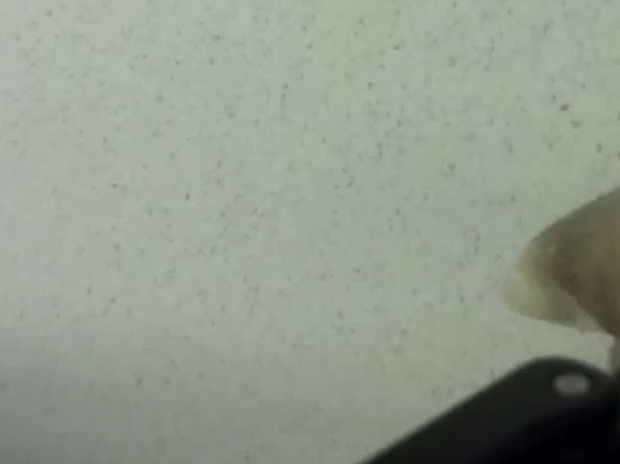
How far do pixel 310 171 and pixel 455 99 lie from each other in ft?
0.208

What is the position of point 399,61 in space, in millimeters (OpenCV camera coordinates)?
(27, -53, 306)

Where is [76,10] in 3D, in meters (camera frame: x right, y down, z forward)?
(-0.079, -0.078, 0.369)

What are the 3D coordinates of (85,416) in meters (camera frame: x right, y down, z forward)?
(-0.093, 0.078, 0.460)

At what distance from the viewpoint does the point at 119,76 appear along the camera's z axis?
14.57 inches

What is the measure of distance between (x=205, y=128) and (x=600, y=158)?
142 mm

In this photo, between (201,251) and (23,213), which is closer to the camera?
(201,251)

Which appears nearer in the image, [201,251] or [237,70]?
[237,70]

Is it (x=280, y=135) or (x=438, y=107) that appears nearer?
(x=438, y=107)

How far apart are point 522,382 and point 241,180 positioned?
24.7 centimetres

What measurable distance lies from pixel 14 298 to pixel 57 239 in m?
0.045

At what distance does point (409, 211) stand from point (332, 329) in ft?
0.203

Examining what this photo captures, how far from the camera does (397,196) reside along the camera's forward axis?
0.326 metres

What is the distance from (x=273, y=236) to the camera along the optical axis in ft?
1.186

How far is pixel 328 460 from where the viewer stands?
39.4 centimetres

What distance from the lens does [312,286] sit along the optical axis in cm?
36.1

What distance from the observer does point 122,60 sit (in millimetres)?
366

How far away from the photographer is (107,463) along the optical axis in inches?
18.34

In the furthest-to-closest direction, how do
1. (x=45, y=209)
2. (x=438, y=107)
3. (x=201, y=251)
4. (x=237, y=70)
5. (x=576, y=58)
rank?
(x=45, y=209) > (x=201, y=251) > (x=237, y=70) > (x=438, y=107) > (x=576, y=58)

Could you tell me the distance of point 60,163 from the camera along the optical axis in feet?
1.326

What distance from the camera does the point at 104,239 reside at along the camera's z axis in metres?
0.407

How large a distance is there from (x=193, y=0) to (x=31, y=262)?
150 mm

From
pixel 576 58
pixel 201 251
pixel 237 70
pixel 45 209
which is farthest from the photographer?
pixel 45 209
